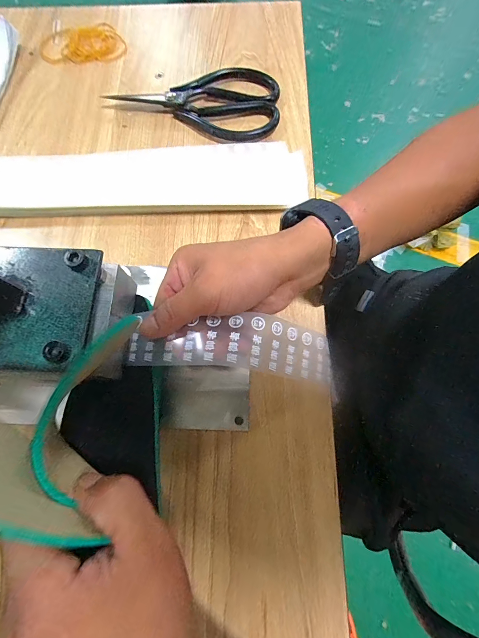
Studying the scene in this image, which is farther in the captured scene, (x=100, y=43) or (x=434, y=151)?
(x=100, y=43)

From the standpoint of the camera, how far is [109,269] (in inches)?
8.22

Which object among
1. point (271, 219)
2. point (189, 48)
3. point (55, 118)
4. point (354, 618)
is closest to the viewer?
point (271, 219)

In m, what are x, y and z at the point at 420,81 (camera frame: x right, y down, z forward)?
(0.841, -1.105, 1.376)

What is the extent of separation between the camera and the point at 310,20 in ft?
5.340

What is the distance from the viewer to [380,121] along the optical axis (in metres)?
1.332

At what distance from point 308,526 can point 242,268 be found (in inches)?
7.73

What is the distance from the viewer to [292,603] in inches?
8.15

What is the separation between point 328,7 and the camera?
165.9cm

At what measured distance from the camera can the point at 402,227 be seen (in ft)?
0.768

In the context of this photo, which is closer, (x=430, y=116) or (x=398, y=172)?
(x=398, y=172)

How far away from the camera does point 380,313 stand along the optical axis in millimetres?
408

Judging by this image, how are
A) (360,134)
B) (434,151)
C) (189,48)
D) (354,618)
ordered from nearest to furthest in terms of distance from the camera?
(434,151) → (189,48) → (354,618) → (360,134)

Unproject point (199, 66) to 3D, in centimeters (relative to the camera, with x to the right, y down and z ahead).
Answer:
(-5.0, -31.1, 36.5)

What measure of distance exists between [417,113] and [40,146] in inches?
65.89

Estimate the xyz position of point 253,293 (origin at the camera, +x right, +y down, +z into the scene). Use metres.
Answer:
(0.009, -0.017, 0.198)

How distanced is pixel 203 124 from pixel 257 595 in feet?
1.403

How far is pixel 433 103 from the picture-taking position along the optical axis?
1.391 metres

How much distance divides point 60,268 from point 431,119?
5.907 feet

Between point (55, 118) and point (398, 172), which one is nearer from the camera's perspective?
point (398, 172)

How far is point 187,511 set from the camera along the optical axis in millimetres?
225

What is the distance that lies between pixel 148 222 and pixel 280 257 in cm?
16.4

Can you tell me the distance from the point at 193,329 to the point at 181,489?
0.124 m
